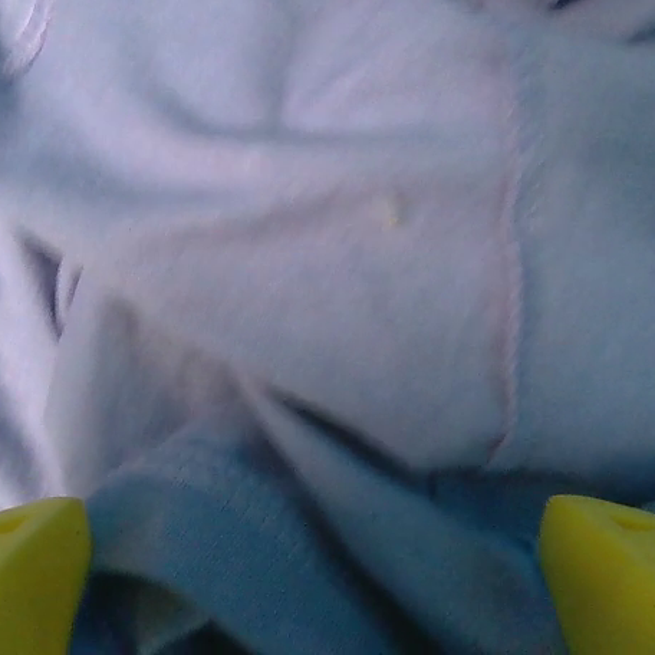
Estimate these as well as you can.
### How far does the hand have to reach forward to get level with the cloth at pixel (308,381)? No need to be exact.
0.02 m along the approach axis.

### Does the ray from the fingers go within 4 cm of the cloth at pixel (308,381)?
Yes.

